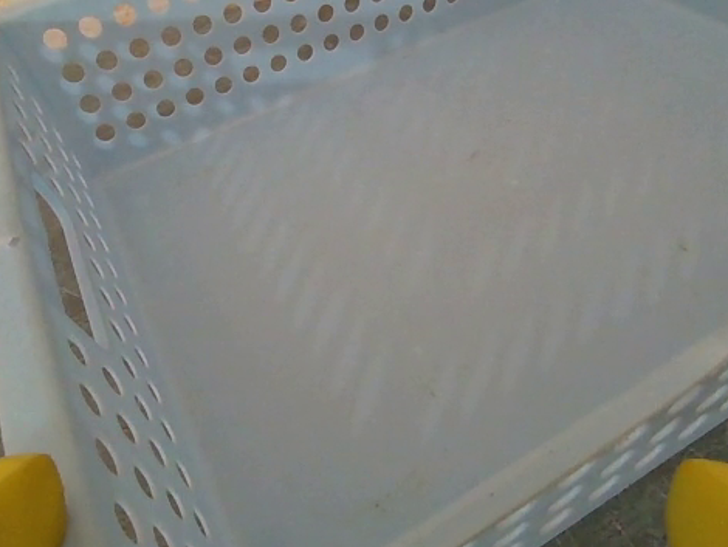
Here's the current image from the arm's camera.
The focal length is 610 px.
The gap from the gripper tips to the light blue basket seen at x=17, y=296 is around 8.6 cm.
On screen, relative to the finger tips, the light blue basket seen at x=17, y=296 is higher.
